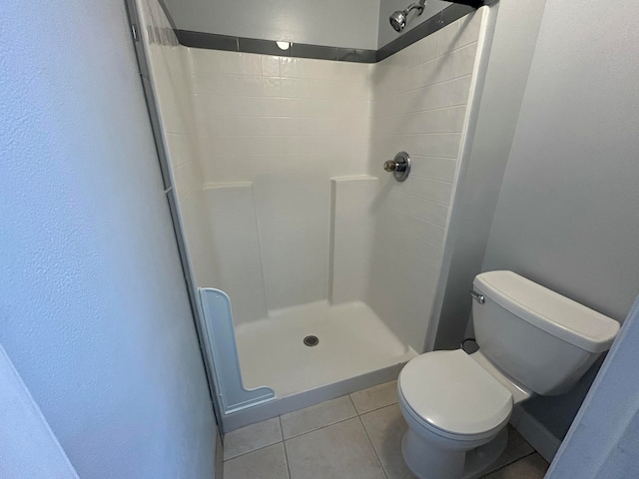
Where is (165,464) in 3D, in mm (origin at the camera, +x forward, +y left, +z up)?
(555, 332, -484)

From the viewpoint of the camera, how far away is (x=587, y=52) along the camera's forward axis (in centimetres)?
85

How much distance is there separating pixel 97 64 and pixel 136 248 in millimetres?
336

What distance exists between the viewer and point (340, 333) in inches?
69.9

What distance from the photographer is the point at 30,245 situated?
261 mm

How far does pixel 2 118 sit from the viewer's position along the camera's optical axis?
24cm

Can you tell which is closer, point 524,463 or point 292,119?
point 524,463

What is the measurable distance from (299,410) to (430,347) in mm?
775

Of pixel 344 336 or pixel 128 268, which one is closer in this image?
pixel 128 268

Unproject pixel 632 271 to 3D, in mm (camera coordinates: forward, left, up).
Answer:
(814, -988, -102)

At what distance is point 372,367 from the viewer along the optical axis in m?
1.45

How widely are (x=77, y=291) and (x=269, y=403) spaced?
1.19 metres

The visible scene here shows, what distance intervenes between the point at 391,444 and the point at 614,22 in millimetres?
1748

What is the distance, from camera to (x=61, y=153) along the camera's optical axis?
1.07ft

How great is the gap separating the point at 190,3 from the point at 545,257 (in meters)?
1.97

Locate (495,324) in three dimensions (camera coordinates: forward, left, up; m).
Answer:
(1.02, -0.70, -0.34)

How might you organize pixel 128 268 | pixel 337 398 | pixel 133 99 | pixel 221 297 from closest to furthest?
pixel 128 268, pixel 133 99, pixel 221 297, pixel 337 398

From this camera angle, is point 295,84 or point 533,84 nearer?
point 533,84

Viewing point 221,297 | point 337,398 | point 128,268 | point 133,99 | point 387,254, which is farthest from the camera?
point 387,254

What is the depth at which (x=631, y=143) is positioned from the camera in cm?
79

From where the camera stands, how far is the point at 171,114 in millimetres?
906

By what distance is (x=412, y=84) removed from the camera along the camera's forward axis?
131 cm

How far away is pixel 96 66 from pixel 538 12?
1.38 m
